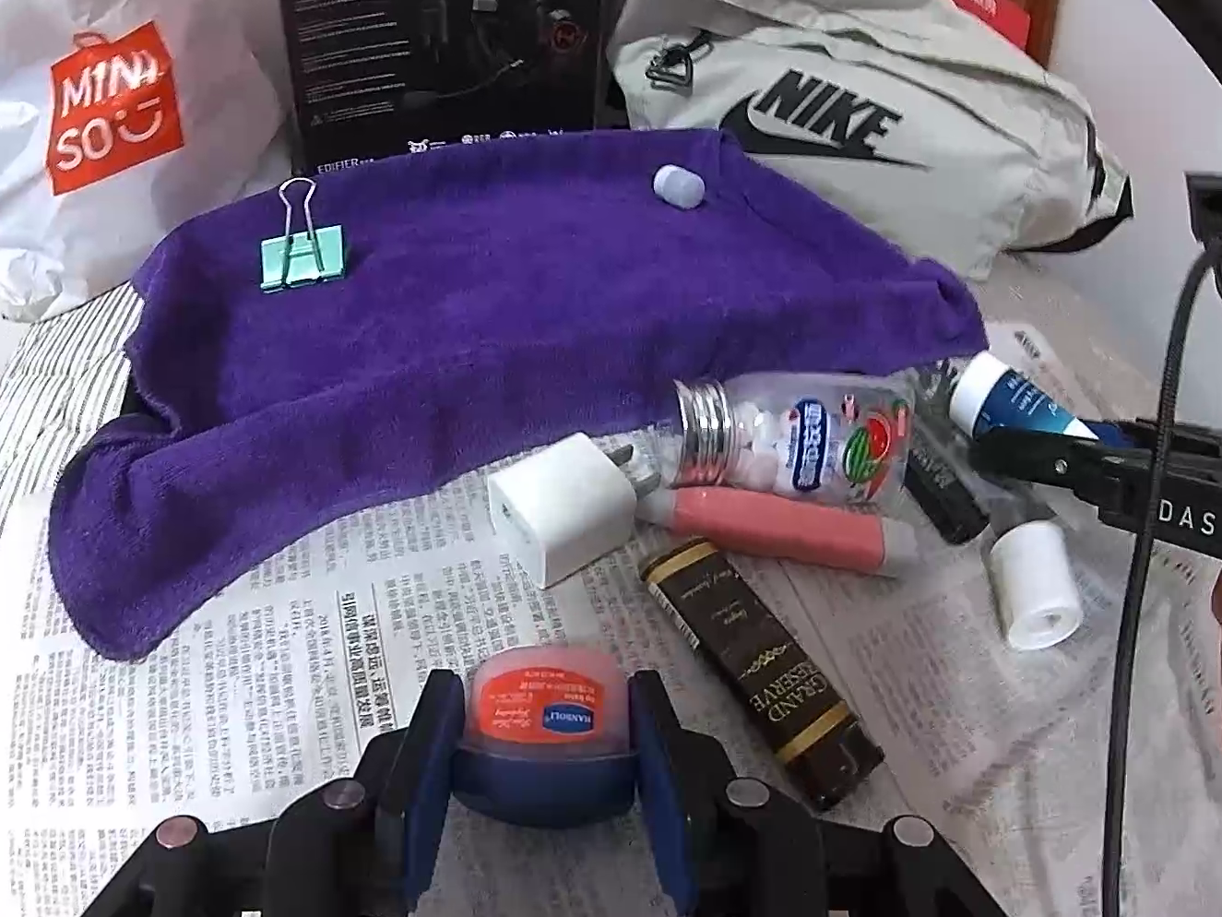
### With respect to the camera, is the orange label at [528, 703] moved farther or closer when it's brought to the grey nike bag at [928, 149]?
1. closer
2. farther
2.

### What horizontal direction, left or right, takes the purple towel at [523, 295] to the mint binder clip in this picture?
1. right
2. left
2.

### Keeping the purple towel at [523, 295] where it is, which way must the grey nike bag at [928, 149] be moved to reach it, right or left?
1. left
2. right
1.

